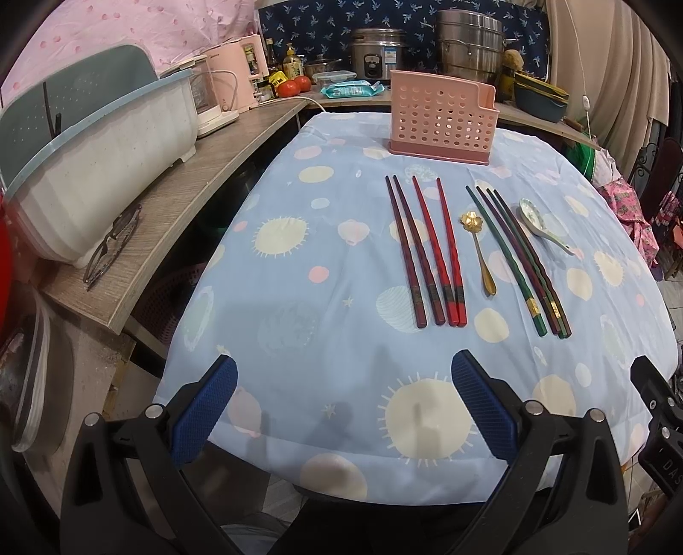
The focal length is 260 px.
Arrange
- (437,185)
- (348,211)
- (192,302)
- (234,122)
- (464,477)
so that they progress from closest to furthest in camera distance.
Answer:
1. (464,477)
2. (192,302)
3. (348,211)
4. (437,185)
5. (234,122)

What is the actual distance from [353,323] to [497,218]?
0.763 feet

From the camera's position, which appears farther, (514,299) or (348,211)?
(348,211)

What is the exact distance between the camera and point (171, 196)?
12.32 inches

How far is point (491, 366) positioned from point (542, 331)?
2.63 inches

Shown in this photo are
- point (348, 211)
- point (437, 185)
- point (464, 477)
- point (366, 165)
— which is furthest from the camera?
point (366, 165)

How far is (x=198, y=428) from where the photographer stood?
2.76 inches

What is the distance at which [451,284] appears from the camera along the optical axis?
0.235 meters

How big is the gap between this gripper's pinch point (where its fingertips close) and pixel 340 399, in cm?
7.1

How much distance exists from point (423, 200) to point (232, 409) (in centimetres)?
31.3

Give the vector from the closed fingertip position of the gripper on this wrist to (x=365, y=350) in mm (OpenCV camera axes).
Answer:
(19, 23, 70)

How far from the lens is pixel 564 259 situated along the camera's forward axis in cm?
23.8

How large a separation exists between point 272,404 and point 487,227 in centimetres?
29.7

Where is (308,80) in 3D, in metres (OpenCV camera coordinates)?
(-0.134, -0.776, 0.822)

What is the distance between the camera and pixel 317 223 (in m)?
0.302

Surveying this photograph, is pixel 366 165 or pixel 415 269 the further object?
pixel 366 165

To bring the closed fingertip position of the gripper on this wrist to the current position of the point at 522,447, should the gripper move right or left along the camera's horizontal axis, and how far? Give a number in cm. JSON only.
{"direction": "right", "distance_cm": 5.0}

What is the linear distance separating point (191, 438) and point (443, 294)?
220 mm

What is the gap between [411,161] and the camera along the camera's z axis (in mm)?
388

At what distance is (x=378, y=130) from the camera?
0.491 m

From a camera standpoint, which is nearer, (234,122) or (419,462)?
(419,462)

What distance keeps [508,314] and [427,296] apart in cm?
8.1

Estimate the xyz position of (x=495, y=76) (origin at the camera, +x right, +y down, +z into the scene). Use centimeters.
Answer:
(59.6, -77.8, 66.0)

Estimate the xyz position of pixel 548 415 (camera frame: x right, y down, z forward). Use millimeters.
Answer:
(65, 44, 55)

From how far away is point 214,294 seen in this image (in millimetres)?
251

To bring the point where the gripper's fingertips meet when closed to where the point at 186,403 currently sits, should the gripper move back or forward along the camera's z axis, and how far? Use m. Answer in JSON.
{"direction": "back", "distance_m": 0.061}

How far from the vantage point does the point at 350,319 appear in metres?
0.220
